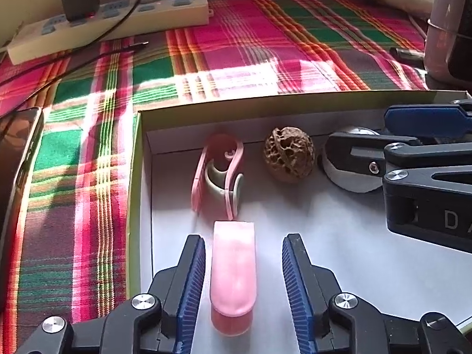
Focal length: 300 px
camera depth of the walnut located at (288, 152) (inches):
6.1
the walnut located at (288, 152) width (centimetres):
2.7
